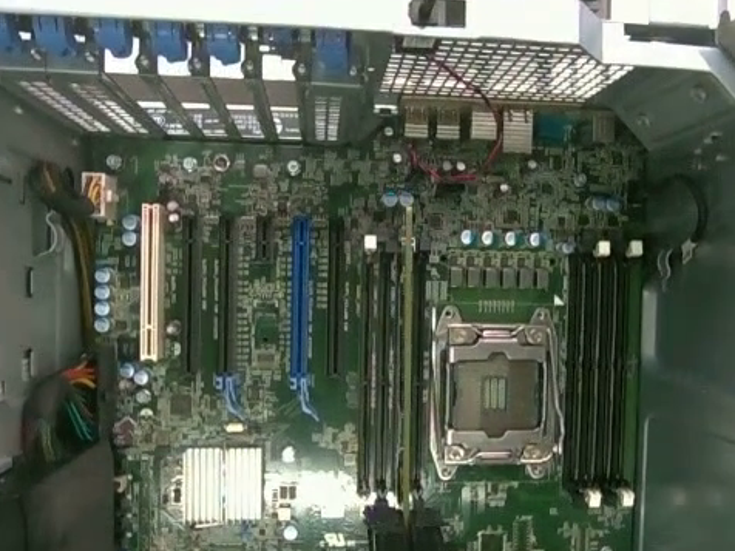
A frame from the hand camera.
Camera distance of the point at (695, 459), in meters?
0.311 m
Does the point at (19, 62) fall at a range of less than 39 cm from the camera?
Yes
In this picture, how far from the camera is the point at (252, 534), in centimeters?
34.6 cm
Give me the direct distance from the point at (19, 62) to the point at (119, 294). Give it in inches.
5.5 in
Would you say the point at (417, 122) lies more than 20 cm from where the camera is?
Yes
